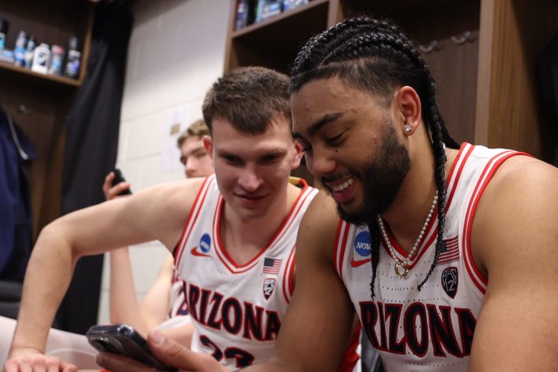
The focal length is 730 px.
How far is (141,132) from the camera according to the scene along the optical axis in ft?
13.0

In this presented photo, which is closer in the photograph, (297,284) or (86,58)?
(297,284)

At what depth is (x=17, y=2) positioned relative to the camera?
4378 millimetres

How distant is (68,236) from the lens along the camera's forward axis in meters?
1.95

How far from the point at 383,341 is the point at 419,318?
10 centimetres

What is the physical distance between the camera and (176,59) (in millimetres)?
3793

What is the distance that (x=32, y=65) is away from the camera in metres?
4.22

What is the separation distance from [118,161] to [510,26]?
102 inches

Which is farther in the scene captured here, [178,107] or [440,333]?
[178,107]

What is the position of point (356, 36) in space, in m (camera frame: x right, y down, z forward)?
(0.13, -0.26, 1.25)

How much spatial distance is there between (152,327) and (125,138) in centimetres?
190

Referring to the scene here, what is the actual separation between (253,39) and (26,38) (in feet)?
5.79

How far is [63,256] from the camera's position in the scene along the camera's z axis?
192 centimetres

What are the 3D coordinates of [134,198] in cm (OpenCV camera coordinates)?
(-37, 3, 191)

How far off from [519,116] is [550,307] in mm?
1288

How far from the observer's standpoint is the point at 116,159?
4.15m

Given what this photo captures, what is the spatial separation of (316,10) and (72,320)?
2063mm

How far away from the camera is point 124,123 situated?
4.18 meters

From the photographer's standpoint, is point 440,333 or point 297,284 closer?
point 440,333

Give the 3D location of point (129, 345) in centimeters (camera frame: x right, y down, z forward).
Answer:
(-16, 17, 80)

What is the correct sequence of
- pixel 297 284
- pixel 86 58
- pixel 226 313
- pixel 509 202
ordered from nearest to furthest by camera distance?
pixel 509 202 → pixel 297 284 → pixel 226 313 → pixel 86 58

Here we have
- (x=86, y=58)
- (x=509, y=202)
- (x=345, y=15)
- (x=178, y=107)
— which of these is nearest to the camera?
(x=509, y=202)

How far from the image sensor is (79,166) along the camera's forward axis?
4.06 meters
